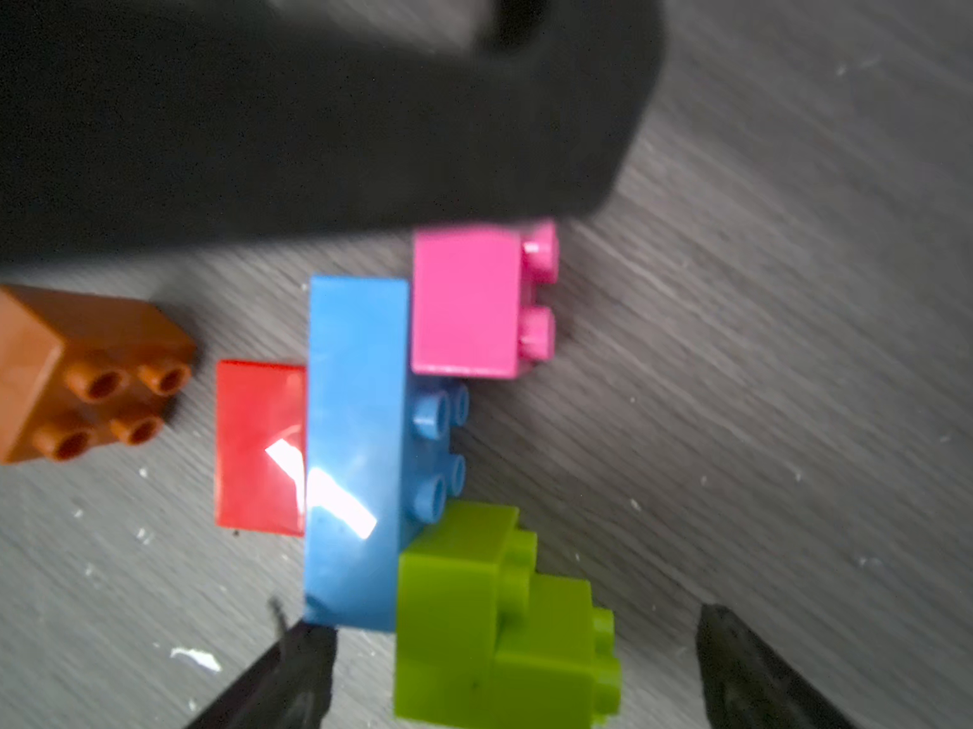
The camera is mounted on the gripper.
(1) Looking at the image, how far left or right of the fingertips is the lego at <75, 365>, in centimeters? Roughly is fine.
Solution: Maybe 10 cm left.
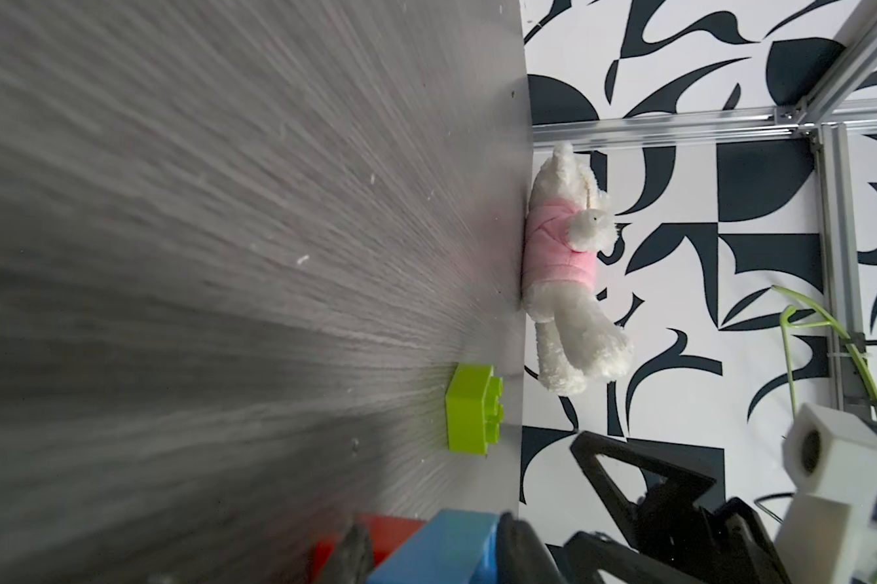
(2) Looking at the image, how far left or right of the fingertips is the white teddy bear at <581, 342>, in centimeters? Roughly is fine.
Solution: Maybe 17 cm right.
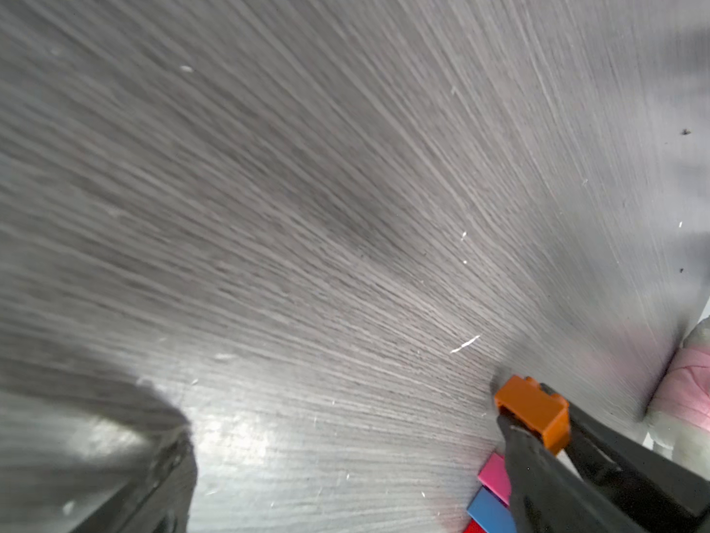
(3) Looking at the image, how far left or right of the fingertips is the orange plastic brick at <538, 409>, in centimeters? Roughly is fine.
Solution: Maybe 10 cm right.
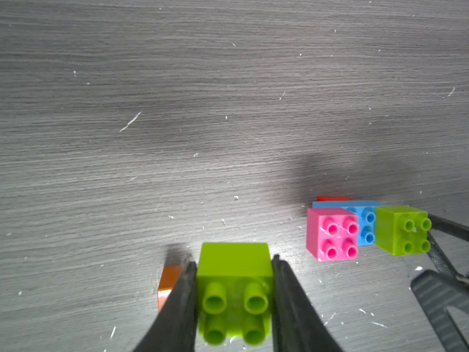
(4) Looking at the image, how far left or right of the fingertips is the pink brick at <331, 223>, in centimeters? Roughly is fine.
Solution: Maybe 7 cm right.
